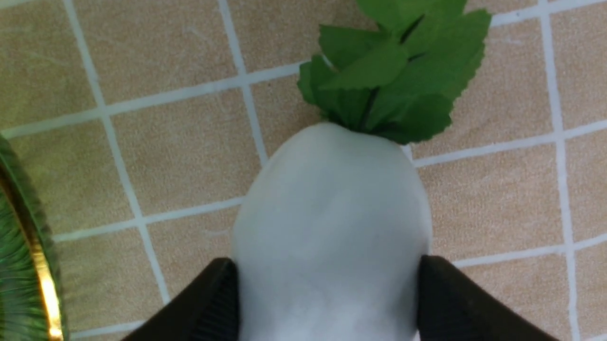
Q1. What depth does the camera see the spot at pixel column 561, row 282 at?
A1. 15.3 centimeters

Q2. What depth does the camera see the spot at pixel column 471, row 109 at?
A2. 13.9 centimeters

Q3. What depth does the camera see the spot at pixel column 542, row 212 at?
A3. 14.6 centimeters

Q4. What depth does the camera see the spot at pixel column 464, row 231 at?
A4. 14.9 centimeters

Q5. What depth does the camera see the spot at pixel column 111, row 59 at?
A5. 14.0 centimeters

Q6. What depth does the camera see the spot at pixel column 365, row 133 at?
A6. 11.9 centimeters

